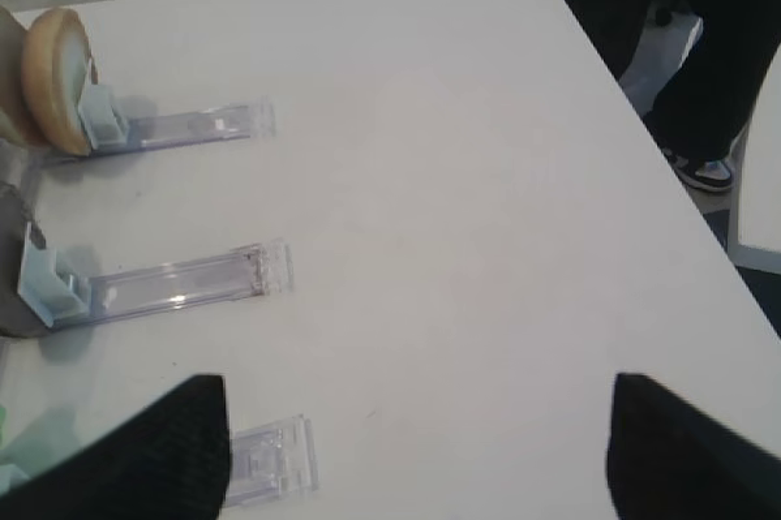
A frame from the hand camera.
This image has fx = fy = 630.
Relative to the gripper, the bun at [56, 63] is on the left.
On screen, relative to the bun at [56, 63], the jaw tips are lower.
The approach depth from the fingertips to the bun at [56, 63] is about 0.261 meters.
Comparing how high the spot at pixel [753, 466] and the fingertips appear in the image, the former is lower.
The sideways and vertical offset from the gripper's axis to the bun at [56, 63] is 0.194 meters left and 0.052 meters up.
